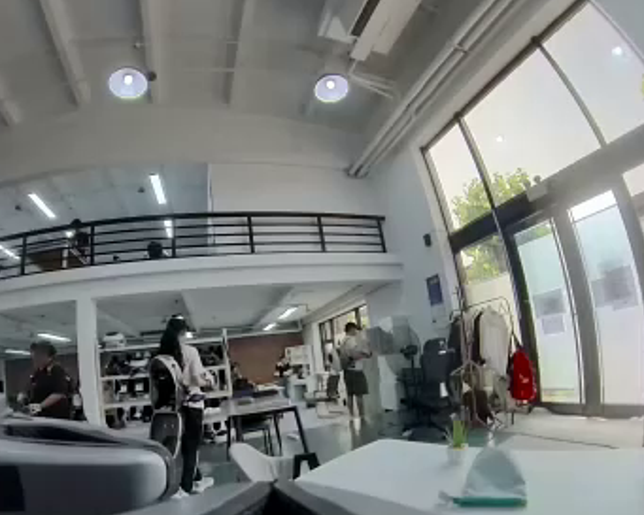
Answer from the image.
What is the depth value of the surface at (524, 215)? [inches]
About 134.8 in from the camera.
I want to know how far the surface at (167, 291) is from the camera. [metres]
It's about 3.720 m away.
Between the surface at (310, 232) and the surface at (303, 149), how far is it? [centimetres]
roughly 164.0 cm
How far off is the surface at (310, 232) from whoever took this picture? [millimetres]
5005 mm or so.
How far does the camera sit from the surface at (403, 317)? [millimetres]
The surface at (403, 317) sits about 4812 mm away.
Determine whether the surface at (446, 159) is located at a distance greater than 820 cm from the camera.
no
